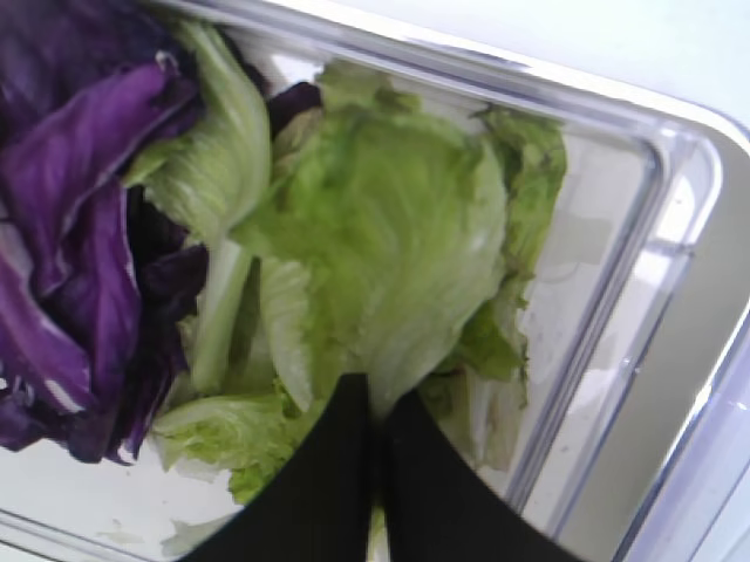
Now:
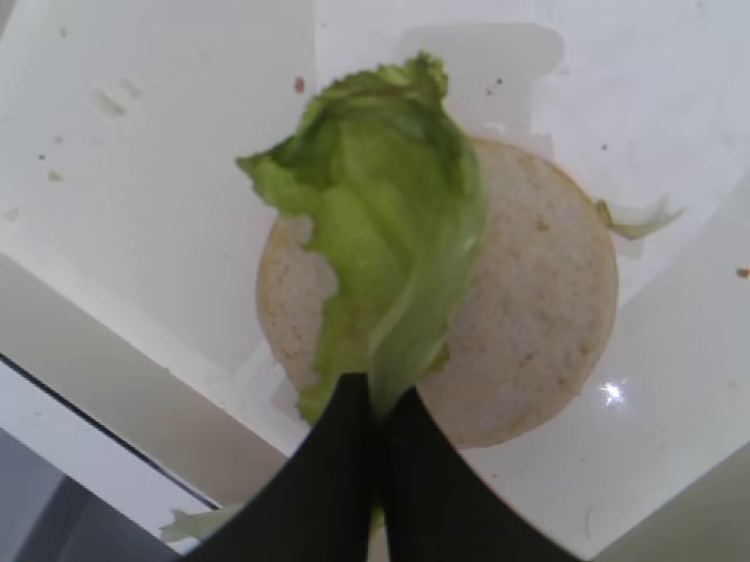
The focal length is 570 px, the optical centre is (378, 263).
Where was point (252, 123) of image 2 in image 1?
out of view
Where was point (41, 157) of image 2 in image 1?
out of view
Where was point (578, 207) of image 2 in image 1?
out of view
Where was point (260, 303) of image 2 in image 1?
out of view
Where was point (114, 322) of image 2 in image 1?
out of view
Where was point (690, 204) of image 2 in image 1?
out of view
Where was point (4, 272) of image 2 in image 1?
out of view
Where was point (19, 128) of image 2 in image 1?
out of view
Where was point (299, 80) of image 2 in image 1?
out of view
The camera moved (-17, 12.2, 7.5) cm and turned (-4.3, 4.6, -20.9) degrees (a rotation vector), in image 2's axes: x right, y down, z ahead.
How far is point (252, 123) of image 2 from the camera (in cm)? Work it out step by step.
Same point in image 1: out of view, so can't triangulate
Depth: about 15.4 cm
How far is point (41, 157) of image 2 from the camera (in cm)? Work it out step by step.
Same point in image 1: out of view, so can't triangulate
Depth: about 16.8 cm
